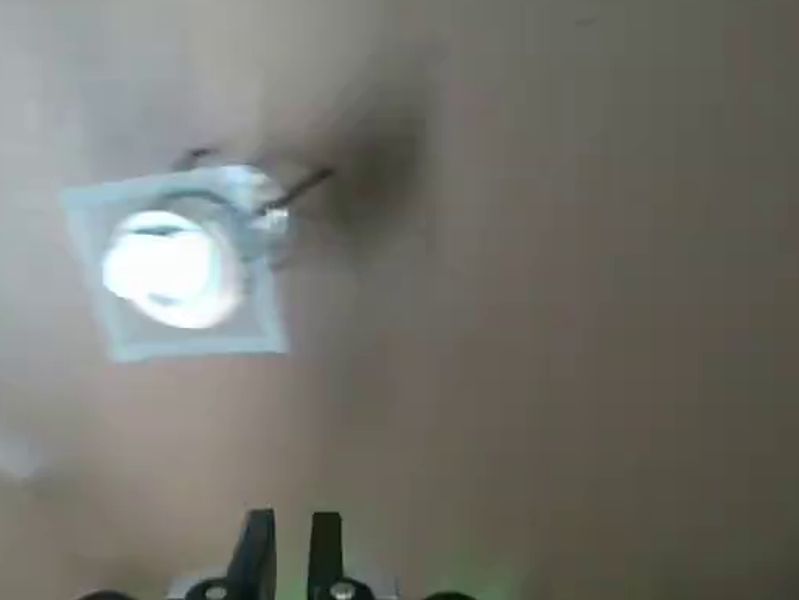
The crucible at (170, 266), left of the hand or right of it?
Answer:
left
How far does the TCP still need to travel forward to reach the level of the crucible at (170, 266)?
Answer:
23.5 cm
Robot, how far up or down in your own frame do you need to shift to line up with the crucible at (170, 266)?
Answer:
6.9 cm up
